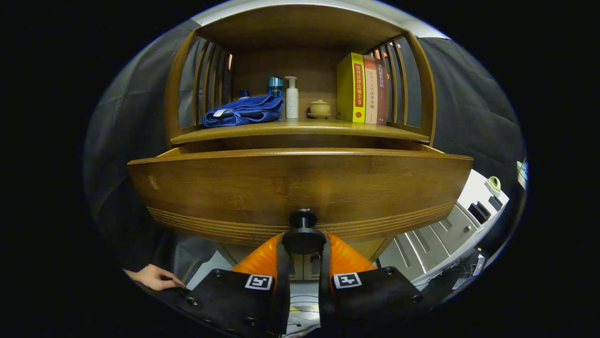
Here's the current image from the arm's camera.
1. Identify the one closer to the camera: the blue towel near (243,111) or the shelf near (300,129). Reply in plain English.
Going with the shelf.
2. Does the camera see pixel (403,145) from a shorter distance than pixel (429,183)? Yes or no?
No
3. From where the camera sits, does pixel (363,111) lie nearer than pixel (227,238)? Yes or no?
No
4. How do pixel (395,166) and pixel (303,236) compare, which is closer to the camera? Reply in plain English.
Pixel (303,236), I think.
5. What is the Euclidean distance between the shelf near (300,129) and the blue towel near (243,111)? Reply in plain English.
I'd say 15.7 cm.
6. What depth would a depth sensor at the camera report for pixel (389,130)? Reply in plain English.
Pixel (389,130) sits about 24.7 cm away.
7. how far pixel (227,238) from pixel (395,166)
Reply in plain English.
Somewhere around 22.6 cm.
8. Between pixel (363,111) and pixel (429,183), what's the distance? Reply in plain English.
roughly 31.9 cm
